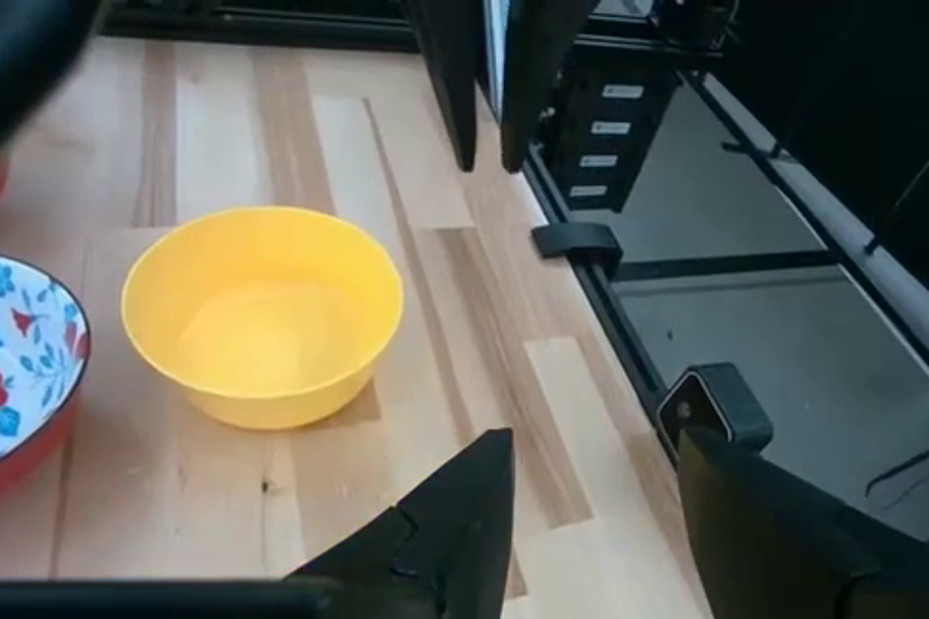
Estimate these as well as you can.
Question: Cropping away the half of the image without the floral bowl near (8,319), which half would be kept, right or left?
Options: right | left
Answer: left

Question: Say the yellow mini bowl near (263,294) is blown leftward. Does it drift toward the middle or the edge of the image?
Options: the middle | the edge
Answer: the edge

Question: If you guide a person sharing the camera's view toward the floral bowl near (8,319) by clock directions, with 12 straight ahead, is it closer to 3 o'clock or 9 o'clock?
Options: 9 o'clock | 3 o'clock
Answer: 9 o'clock

